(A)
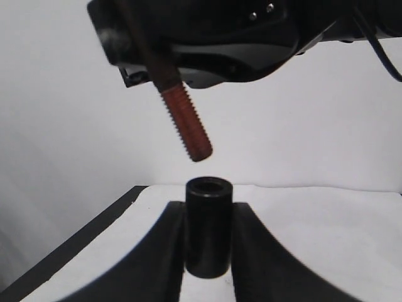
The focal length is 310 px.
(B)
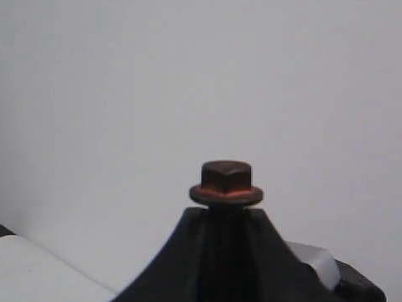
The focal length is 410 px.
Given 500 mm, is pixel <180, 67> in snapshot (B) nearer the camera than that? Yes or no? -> No
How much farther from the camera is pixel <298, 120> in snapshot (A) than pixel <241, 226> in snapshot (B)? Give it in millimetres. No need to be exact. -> 533 mm
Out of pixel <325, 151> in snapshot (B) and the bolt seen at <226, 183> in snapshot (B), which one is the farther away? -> Pixel <325, 151> in snapshot (B)
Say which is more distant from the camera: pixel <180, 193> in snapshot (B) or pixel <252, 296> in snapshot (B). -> Pixel <180, 193> in snapshot (B)
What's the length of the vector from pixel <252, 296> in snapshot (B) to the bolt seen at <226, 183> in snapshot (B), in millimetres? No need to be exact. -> 30 mm
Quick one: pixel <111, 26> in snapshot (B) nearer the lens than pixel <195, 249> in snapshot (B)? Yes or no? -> No
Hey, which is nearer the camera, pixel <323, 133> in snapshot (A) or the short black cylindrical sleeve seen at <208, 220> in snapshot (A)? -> The short black cylindrical sleeve seen at <208, 220> in snapshot (A)
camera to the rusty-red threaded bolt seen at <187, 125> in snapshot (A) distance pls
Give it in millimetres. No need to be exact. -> 103 mm
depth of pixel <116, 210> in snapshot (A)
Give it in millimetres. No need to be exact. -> 754 mm
